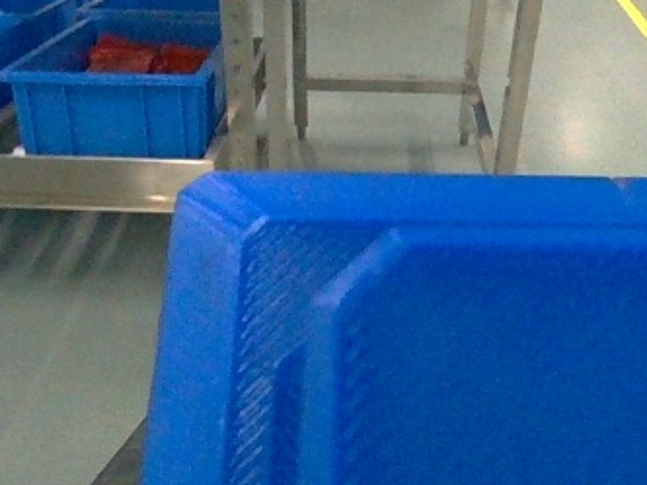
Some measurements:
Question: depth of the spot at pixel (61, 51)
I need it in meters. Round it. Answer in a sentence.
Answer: From where the picture was taken, the spot at pixel (61, 51) is about 1.6 m away.

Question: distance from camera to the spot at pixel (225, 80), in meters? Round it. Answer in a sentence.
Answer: The photo places the spot at pixel (225, 80) at a depth of 1.5 m.

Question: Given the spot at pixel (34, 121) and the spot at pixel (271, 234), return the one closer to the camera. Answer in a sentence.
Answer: Of the spot at pixel (34, 121) and the spot at pixel (271, 234), the lower depth value goes to the spot at pixel (271, 234).

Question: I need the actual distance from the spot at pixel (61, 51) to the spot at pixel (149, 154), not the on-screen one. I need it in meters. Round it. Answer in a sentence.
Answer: Measured point to point, the spot at pixel (61, 51) and the spot at pixel (149, 154) are 0.4 m apart.

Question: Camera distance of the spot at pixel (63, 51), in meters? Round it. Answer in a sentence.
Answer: In this image, the depth of the spot at pixel (63, 51) is roughly 1.6 m.

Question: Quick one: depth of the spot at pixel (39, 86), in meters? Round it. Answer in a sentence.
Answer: The range from the camera to the spot at pixel (39, 86) is 1.4 m.

